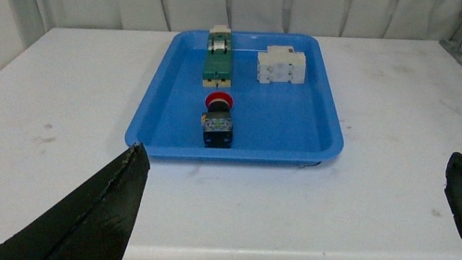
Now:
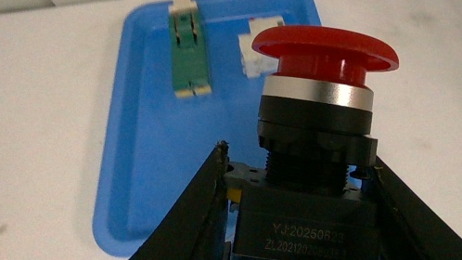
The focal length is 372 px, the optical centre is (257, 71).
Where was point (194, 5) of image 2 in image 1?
[229, 31]
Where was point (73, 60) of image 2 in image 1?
[129, 58]
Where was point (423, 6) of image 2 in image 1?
[404, 63]
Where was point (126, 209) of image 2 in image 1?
[149, 138]
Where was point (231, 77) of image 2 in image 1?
[247, 81]
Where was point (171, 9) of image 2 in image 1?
[211, 31]
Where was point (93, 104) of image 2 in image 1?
[138, 83]
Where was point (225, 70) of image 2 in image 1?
[243, 77]
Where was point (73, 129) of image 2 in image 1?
[119, 94]
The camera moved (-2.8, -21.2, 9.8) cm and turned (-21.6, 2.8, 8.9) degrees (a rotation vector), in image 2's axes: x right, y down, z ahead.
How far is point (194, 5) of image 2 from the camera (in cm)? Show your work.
Same point in image 1: (229, 31)
Lens distortion: small
Corrected for the turn = (229, 31) rotated by (21.6, -2.8, -8.9) degrees = (187, -117)
Parallax in y = -117 - 5 = -122 px
Pixels from centre = -117 - 71 = -188 px
Depth = (focal length * move down - pixels from centre * move ahead) / parallax = (372 * (-21.2) - (-188) * 9.8) / (-122) = (-7886.4 - (-1842.4)) / (-122) = -6044 / (-122) = 49.5 cm
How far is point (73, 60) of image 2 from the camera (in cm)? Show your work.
Same point in image 1: (129, 58)
Lens distortion: small
Corrected for the turn = (129, 58) rotated by (21.6, -2.8, -8.9) degrees = (85, -68)
Parallax in y = -68 - 60 = -128 px
Pixels from centre = -68 - 71 = -139 px
Depth = (focal length * move down - pixels from centre * move ahead) / parallax = (372 * (-21.2) - (-139) * 9.8) / (-128) = (-7886.4 - (-1362.2)) / (-128) = -6524.2 / (-128) = 51.0 cm
